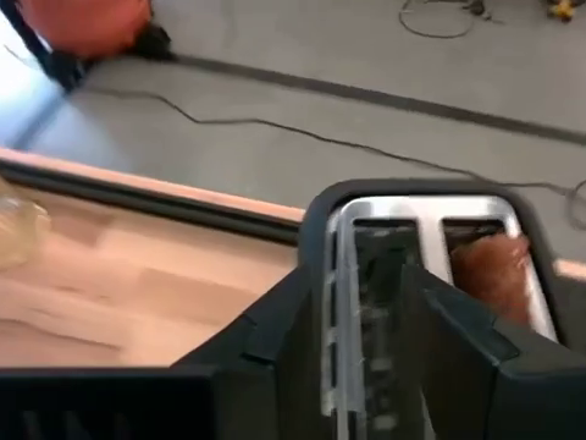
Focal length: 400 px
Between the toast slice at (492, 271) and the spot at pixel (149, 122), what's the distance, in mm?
1642 millimeters

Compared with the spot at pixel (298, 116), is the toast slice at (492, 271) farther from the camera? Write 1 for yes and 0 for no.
0

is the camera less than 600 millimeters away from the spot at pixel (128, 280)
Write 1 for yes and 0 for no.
1

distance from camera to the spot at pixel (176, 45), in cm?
The depth is 186.5 centimeters.

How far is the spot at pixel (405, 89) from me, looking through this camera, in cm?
Roughly 163.2 centimeters from the viewpoint.

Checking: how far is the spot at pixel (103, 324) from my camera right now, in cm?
Approximately 36.7 centimeters.

